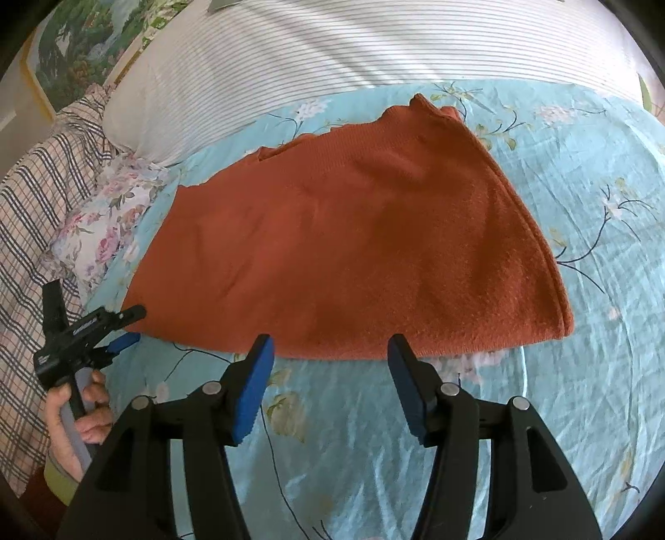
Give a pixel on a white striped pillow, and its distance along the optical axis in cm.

(333, 54), 32.5 cm

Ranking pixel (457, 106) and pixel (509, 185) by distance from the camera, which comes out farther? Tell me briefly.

Pixel (457, 106) is deeper.

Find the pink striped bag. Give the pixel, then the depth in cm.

I can't see the pink striped bag here.

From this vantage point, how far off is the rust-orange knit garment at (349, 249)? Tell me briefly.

Looks like 21.2 cm.

